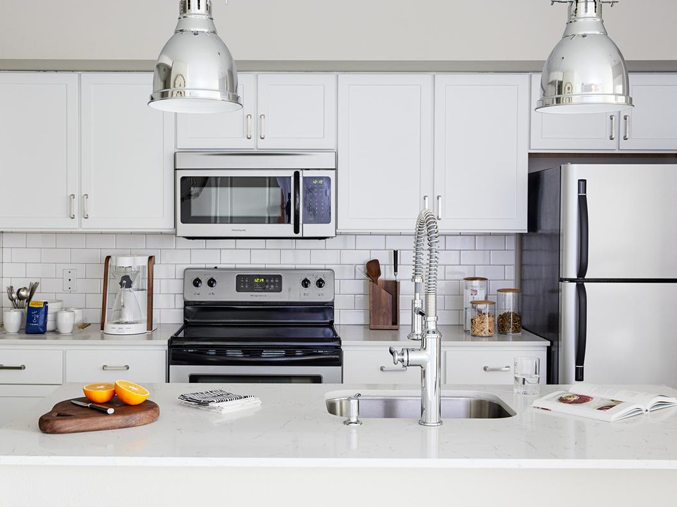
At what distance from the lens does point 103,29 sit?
358cm

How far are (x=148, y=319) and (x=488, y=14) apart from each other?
94.5 inches

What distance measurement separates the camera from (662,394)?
7.90 feet

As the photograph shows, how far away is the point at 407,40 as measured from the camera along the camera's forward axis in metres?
3.58

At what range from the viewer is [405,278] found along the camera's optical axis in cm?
419

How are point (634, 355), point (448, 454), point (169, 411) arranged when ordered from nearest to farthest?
point (448, 454)
point (169, 411)
point (634, 355)

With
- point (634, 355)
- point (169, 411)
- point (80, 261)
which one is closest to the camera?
point (169, 411)

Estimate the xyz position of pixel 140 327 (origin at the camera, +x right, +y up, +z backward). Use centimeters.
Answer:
(-105, -39, -374)

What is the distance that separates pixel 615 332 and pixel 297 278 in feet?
5.75

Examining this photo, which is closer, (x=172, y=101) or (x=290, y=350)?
(x=172, y=101)

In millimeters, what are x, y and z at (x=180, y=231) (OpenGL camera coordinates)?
(-842, 117, -3738)

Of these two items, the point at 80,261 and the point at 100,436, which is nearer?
the point at 100,436

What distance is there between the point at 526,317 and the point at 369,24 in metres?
1.83

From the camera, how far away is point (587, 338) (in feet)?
11.2

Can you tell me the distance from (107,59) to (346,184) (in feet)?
4.52

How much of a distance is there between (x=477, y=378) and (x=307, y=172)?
4.56 feet

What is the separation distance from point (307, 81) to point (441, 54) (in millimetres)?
720

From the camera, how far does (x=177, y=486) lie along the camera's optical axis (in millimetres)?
1845

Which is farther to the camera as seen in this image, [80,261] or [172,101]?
[80,261]

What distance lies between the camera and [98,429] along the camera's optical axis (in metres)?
1.95

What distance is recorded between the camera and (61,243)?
416 centimetres

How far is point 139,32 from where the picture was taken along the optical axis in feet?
11.7

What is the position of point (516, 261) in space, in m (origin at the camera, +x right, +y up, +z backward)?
(1.07, -0.05, -4.19)
